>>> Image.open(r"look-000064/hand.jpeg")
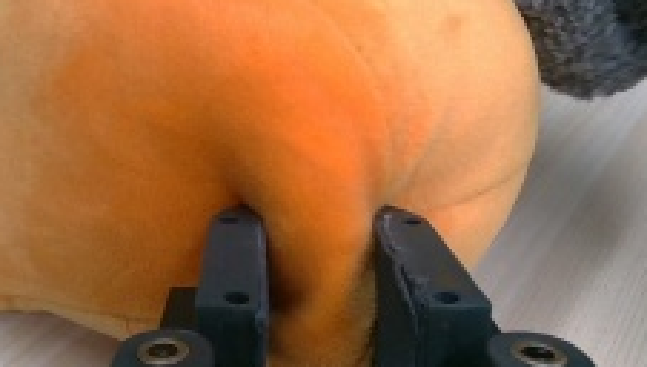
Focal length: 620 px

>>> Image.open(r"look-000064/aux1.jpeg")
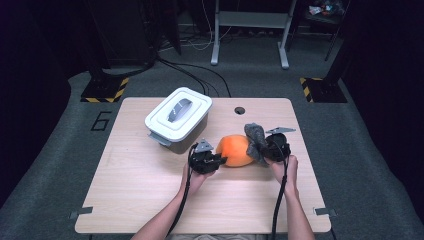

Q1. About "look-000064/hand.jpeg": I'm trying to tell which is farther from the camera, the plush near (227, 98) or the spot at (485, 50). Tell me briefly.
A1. The spot at (485, 50) is further.

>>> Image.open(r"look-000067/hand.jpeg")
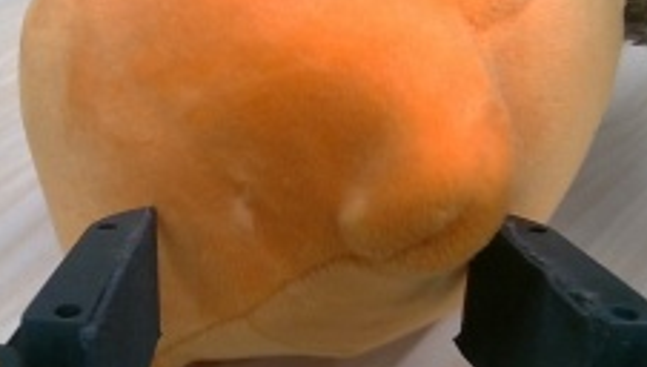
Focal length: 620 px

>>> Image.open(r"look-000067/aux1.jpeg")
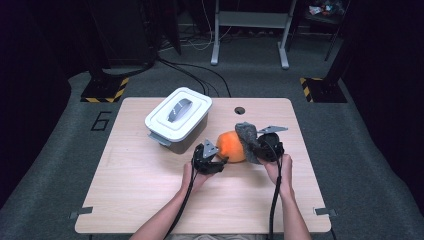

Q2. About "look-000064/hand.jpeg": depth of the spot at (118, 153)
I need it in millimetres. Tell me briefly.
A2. About 95 millimeters from the camera.

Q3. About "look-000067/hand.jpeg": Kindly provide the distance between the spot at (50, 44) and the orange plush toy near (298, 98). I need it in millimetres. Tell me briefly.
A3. Somewhere around 53 millimeters.

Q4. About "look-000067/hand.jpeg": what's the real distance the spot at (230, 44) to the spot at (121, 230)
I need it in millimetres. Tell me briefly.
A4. Looks like 34 millimeters.

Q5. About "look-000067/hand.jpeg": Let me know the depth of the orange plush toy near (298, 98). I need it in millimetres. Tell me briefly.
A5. About 98 millimeters.

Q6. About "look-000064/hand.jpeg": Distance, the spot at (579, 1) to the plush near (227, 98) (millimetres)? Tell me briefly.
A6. My estimate is 119 millimeters.

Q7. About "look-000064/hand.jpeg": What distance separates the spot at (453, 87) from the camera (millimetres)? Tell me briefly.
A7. The camera is 105 millimeters from the spot at (453, 87).

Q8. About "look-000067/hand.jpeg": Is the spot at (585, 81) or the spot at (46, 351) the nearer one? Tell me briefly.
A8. The spot at (46, 351) is the nearer one.

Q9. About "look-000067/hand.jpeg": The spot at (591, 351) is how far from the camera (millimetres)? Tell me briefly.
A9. 70 millimeters.

